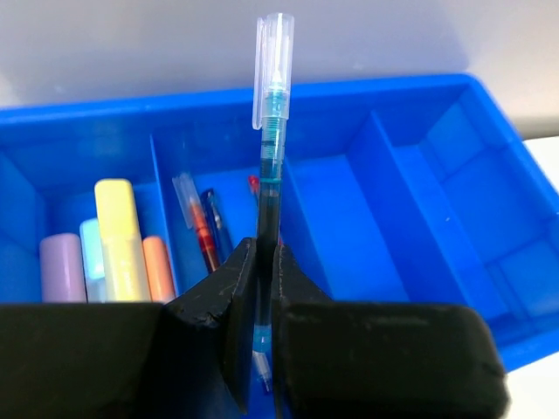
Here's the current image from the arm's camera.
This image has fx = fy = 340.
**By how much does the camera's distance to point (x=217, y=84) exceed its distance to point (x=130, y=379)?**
7.7 in

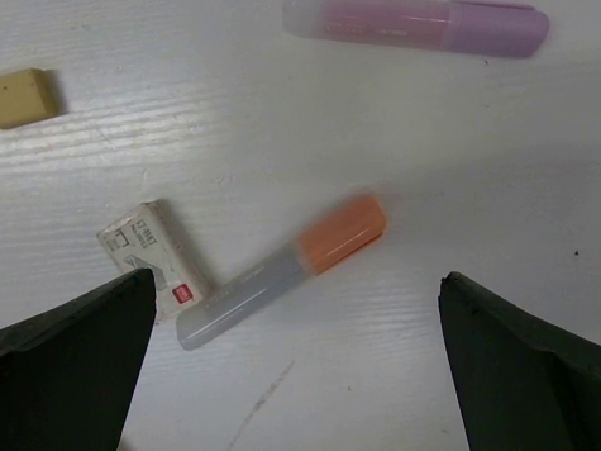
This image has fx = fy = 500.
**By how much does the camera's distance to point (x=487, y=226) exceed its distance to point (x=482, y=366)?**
5.5 in

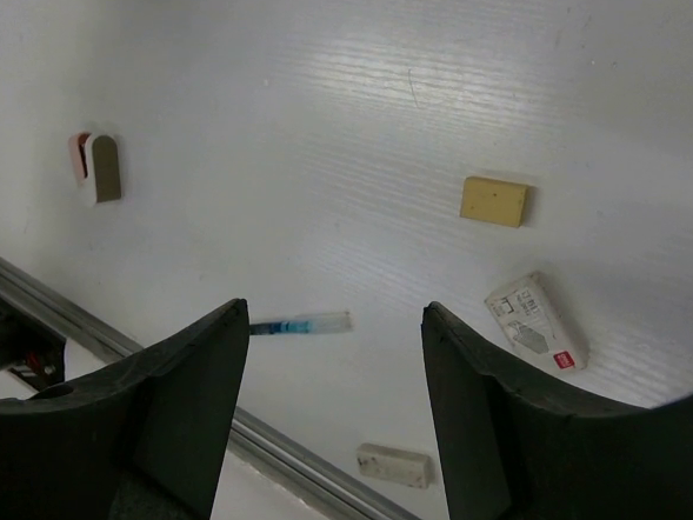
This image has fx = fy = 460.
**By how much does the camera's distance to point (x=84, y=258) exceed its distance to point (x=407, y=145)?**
8.6 in

